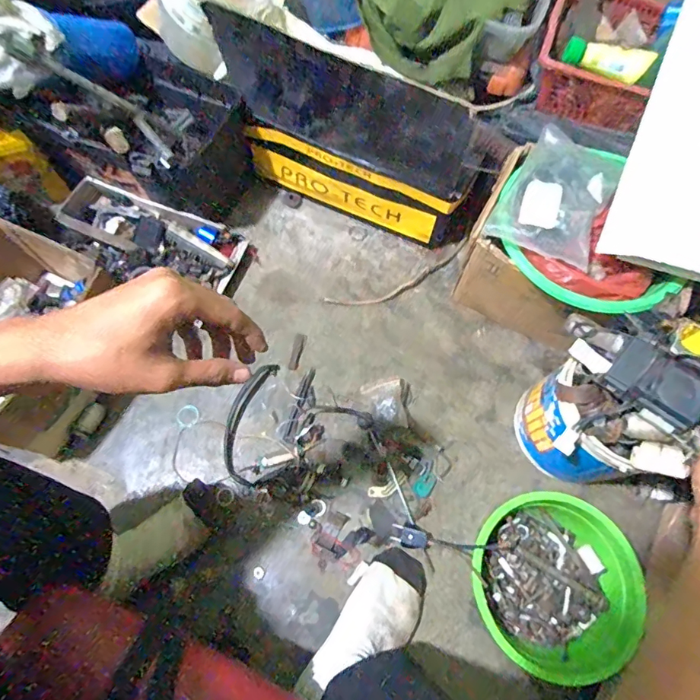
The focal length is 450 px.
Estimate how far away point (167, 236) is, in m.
0.828
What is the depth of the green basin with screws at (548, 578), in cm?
63.9
